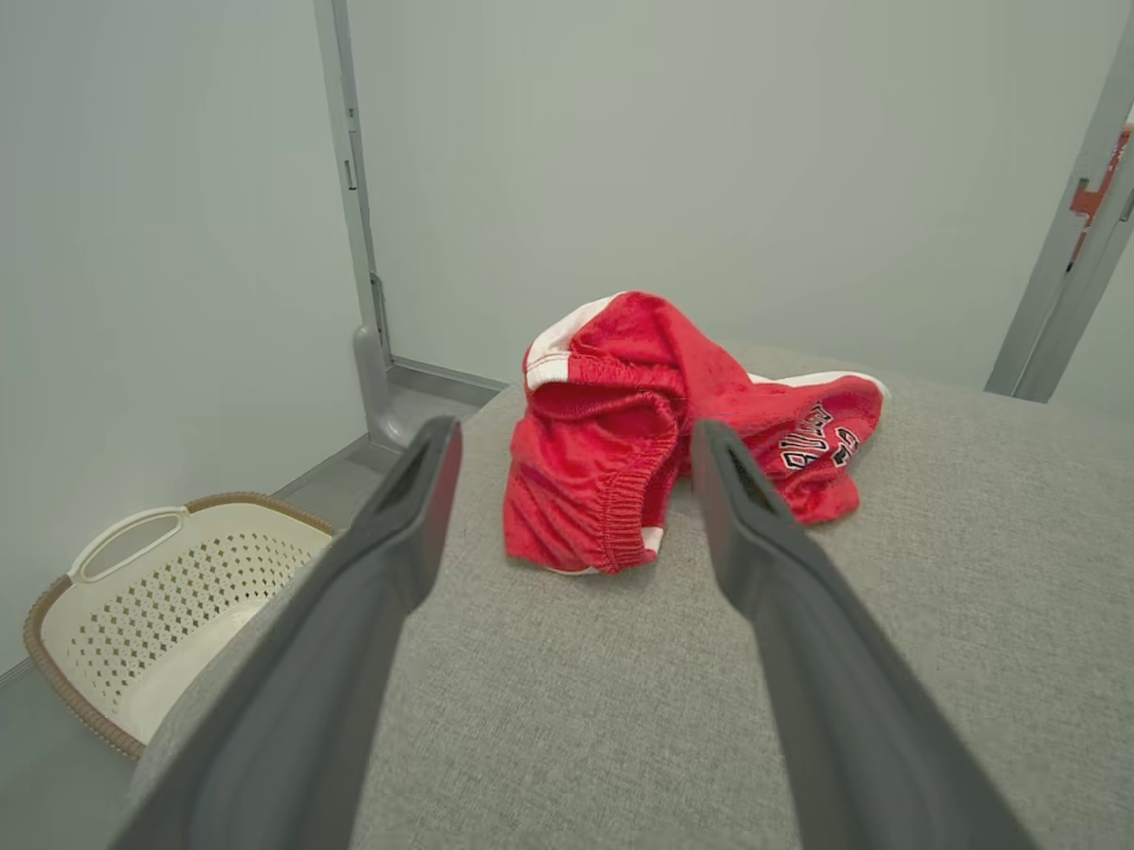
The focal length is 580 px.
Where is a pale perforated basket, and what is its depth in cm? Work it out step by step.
Location: (130, 623)
Edges: (67, 702), (252, 493)
Size in pixels = sqrt((252 - 67)^2 + (702 - 493)^2) = 279 px
True size: about 25.6 cm
Distance = focal length * true size / size in pixels = 580 * 25.6 / 279 = 53.2 cm
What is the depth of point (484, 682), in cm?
23.5
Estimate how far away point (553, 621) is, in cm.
25.8
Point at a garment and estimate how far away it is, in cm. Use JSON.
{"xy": [630, 373], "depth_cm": 29.8}
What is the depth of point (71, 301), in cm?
49.8
